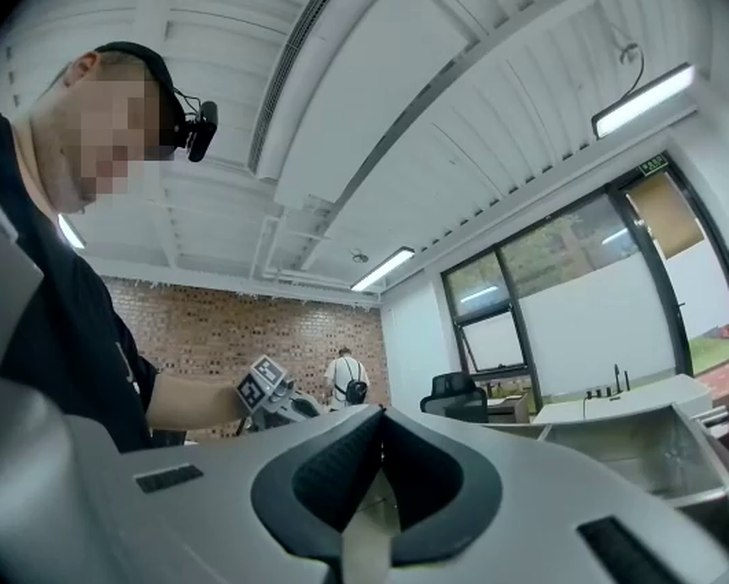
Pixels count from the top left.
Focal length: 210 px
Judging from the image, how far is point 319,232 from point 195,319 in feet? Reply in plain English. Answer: About 7.0 ft apart.
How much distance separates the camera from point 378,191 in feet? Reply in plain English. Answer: Point 378,191 sits about 6.4 ft away.
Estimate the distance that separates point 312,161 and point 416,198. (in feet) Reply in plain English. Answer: They're about 3.8 ft apart.
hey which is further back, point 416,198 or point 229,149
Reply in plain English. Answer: The more distant is point 416,198.
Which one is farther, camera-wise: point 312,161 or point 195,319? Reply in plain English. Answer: point 195,319
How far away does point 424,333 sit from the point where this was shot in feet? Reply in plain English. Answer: Looks like 9.2 ft.
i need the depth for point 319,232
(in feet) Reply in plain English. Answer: It's roughly 7.9 ft from the lens.
